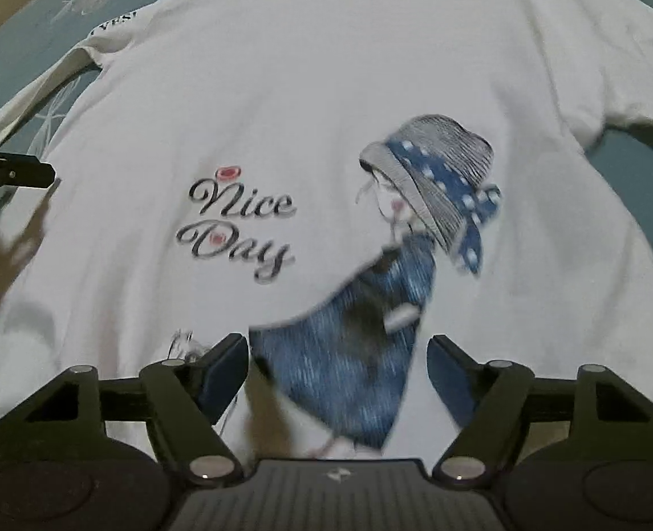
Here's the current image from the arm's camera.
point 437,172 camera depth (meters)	0.19
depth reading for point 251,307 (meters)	0.18
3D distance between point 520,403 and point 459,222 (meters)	0.11
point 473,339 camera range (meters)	0.15
